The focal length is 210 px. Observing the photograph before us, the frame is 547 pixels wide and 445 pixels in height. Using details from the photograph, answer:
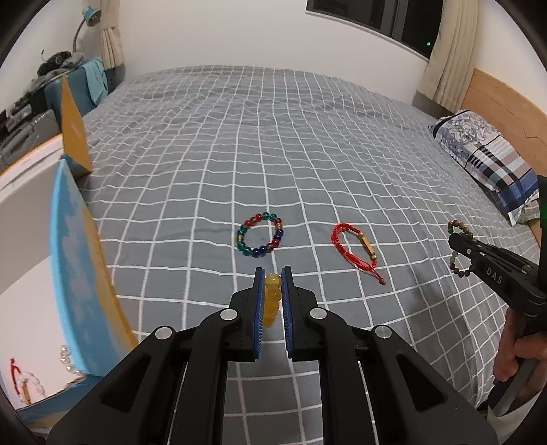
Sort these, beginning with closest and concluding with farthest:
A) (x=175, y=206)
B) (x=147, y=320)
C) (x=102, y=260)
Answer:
(x=147, y=320), (x=102, y=260), (x=175, y=206)

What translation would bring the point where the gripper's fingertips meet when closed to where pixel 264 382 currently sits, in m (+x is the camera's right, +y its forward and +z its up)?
(-0.007, 0.020, -0.107)

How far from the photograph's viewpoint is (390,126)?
27.97 inches

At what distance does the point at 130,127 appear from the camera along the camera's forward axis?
45.6 centimetres

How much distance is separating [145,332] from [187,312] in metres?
0.050

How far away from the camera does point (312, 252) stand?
9.78 inches

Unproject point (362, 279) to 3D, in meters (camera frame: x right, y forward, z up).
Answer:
(0.109, 0.231, -0.065)

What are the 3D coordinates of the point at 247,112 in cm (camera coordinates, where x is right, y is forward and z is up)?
(-7.5, 57.3, 34.3)

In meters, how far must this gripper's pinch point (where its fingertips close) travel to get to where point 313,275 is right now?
0.111

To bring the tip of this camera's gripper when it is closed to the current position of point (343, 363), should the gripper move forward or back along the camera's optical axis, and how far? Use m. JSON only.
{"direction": "back", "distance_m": 0.082}

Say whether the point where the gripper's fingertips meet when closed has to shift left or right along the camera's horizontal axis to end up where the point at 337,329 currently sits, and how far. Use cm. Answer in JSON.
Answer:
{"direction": "right", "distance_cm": 2.3}

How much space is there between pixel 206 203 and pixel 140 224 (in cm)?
9.7

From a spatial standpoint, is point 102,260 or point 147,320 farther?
point 102,260

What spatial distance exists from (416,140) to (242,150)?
2.530 feet

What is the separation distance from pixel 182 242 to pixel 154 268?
4.6 cm

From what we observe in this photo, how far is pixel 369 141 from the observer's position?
559mm

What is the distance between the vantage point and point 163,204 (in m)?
0.266

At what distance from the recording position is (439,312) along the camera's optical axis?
0.671 feet

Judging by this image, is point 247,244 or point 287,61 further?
point 287,61

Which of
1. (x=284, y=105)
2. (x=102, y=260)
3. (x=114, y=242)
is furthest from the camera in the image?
(x=284, y=105)

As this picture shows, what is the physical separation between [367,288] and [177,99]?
811 millimetres

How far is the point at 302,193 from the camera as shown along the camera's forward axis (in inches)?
12.43

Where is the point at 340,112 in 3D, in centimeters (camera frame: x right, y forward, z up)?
(26.4, 69.9, 43.3)

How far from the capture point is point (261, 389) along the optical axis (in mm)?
145

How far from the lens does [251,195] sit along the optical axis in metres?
0.302

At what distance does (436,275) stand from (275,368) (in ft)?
0.884

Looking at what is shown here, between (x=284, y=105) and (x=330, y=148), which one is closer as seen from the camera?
(x=330, y=148)
